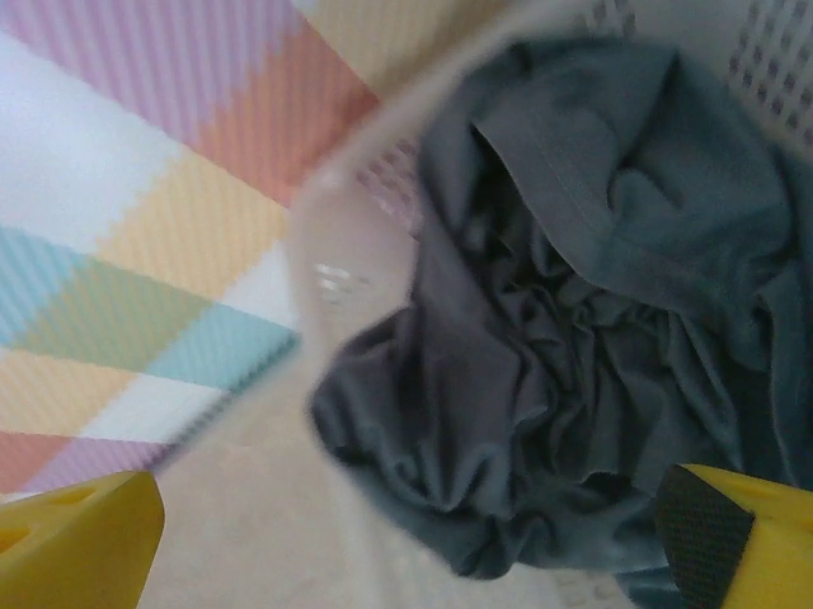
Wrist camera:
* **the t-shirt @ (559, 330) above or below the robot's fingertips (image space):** Above.
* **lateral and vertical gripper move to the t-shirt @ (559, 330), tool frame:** Right by 6.5 cm, down by 3.3 cm.
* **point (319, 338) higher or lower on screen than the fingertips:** Higher.
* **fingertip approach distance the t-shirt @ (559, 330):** 12.1 cm.
